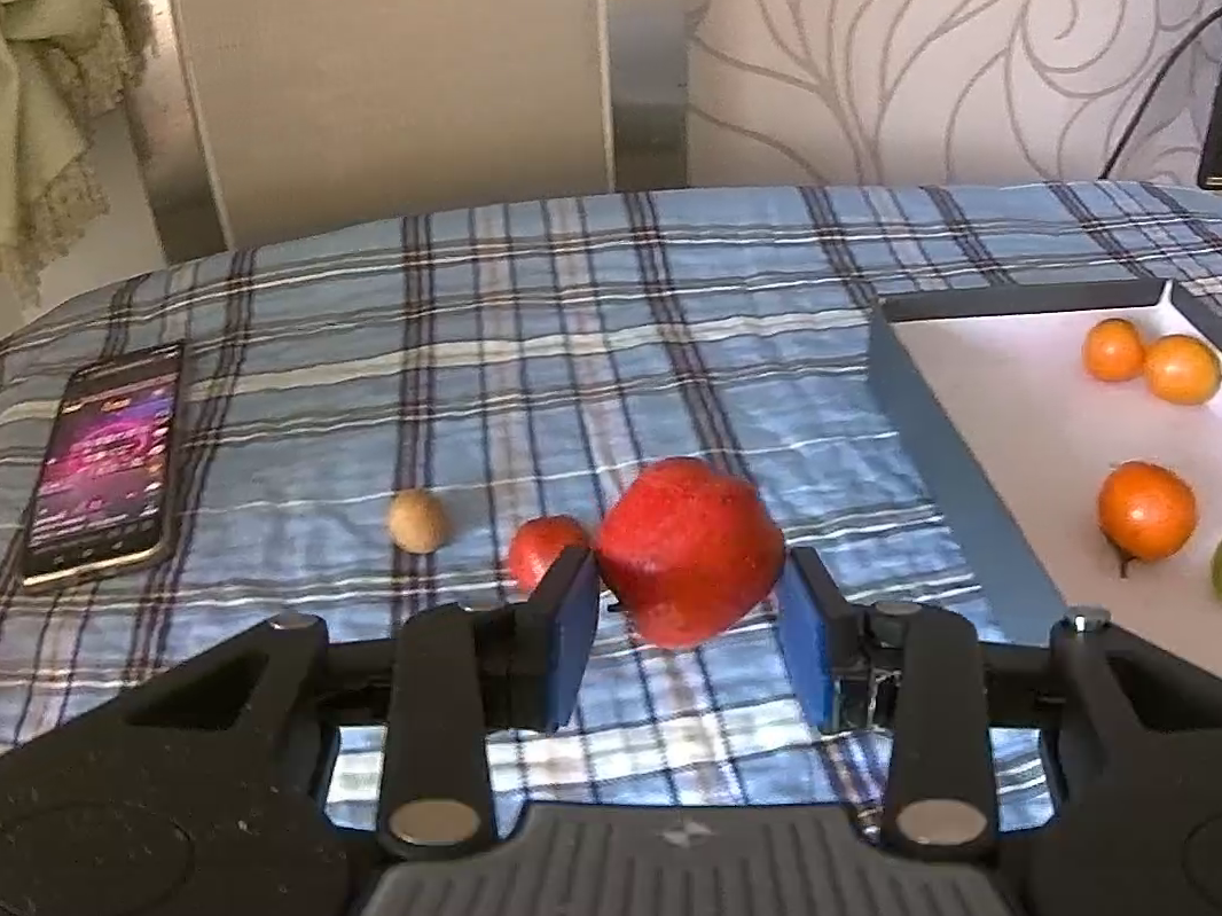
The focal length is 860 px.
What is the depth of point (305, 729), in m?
0.075
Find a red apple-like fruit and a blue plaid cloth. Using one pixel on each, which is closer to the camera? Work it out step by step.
Red apple-like fruit: pixel (689, 550), depth ≈ 14.1 cm
Blue plaid cloth: pixel (504, 359), depth ≈ 40.3 cm
Comparison: 14.1 < 40.3
Closer: red apple-like fruit
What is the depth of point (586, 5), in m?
0.516
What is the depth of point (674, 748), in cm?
23.8
